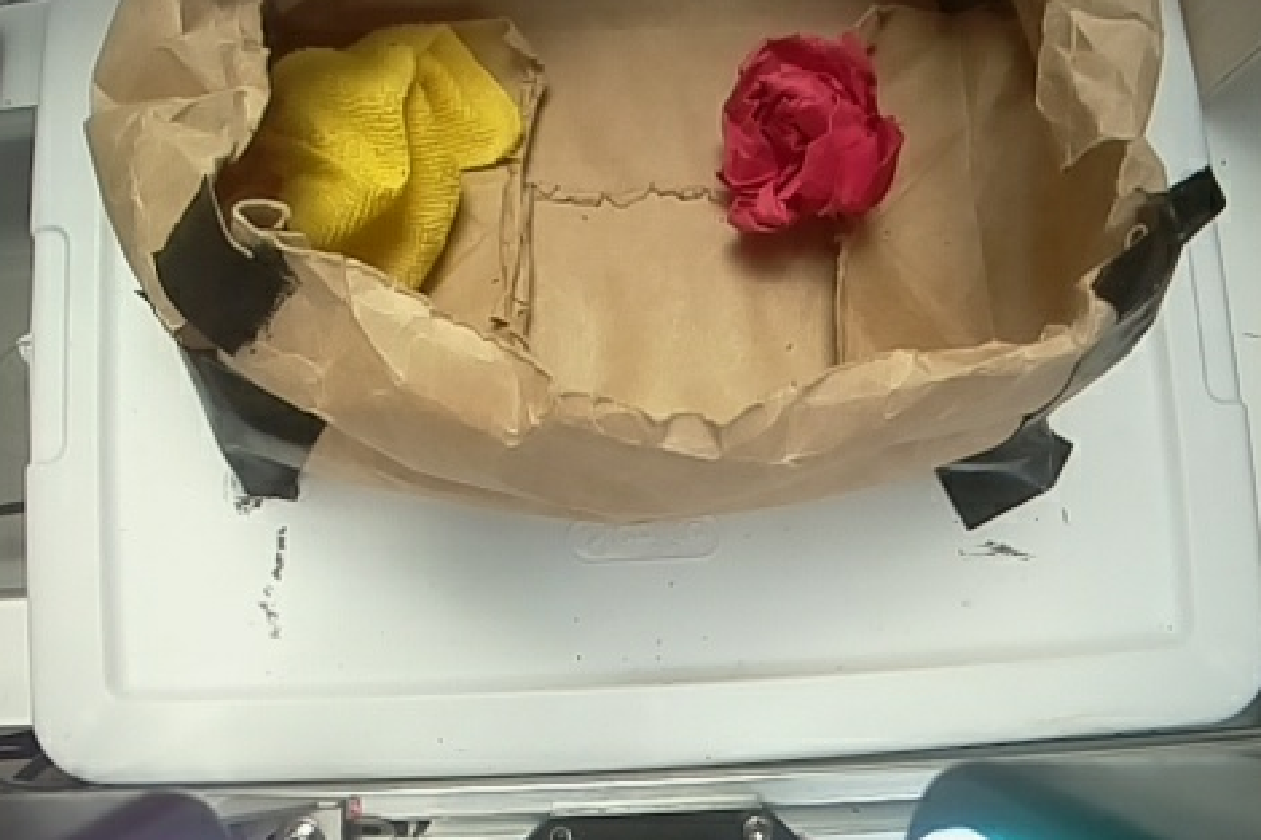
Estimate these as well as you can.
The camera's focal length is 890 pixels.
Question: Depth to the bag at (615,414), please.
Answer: 0.16 meters

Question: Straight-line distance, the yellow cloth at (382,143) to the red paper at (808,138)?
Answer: 0.13 meters

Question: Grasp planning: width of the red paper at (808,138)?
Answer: 0.05 meters

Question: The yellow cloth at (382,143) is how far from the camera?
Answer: 0.25 meters

